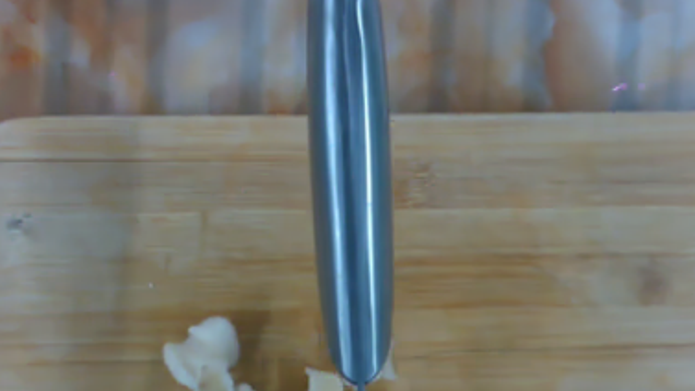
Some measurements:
Question: Need depth of the spot at pixel column 236, row 45 from the camera.
A: 362mm B: 202mm
Answer: A

Question: Does the spot at pixel column 284, row 135 lie beyond 600mm of the camera?
A: Yes B: No
Answer: B

Question: If I'm looking through this camera, how far away is the spot at pixel column 670, row 253?
A: 338mm B: 727mm
Answer: A

